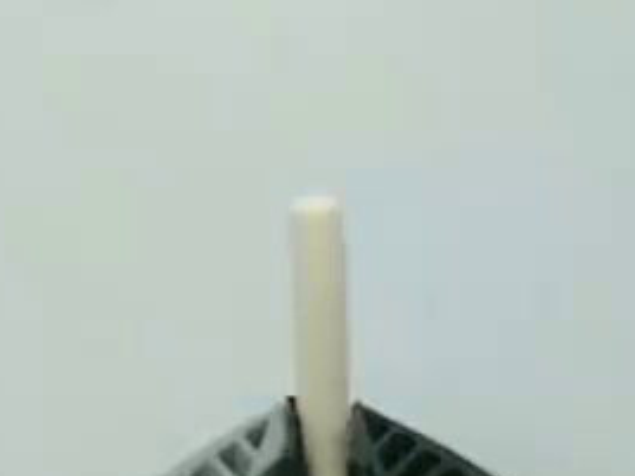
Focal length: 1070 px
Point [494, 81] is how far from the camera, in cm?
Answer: I'd estimate 44.5 cm.
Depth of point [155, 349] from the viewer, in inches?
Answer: That's 20.4 in.
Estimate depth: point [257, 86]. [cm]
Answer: Looks like 45.9 cm.
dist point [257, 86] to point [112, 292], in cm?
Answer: Best guess: 12.4 cm.
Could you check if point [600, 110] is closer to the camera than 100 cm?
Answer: Yes
